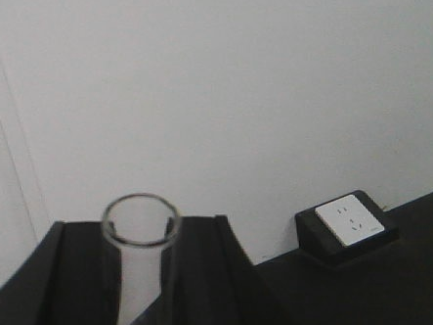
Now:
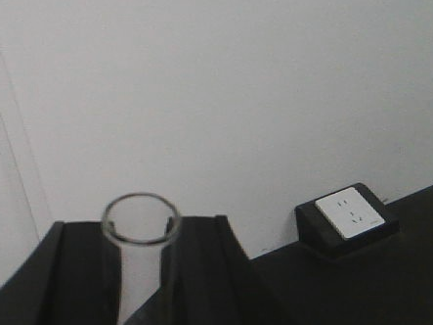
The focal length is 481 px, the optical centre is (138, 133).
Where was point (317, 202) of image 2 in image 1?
[316, 209]
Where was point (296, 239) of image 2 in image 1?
[296, 246]
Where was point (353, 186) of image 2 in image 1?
[352, 193]
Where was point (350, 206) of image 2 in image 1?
[350, 213]
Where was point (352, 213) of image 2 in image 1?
[352, 221]
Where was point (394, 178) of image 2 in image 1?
[393, 185]
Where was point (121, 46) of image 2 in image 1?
[120, 54]
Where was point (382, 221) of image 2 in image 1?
[382, 228]
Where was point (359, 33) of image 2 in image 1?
[357, 41]
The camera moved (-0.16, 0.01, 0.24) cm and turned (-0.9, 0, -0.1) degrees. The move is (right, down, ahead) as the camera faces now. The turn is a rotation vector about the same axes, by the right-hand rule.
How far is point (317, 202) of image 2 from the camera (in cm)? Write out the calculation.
Match in image 1: (316, 209)
Lens distortion: small
With the camera's turn undone = (316, 209) rotated by (0.9, 0, 0.1) degrees = (315, 202)
Disparity in x = 315 − 317 = -2 px, too small to triangulate
Estimated depth ≈ 87.5 cm
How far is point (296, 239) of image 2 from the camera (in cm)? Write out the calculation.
Match in image 1: (296, 246)
Lens distortion: small
With the camera's turn undone = (296, 246) rotated by (0.9, 0, 0.1) degrees = (295, 238)
Disparity in x = 295 − 296 = -1 px, too small to triangulate
Estimated depth ≈ 89.6 cm
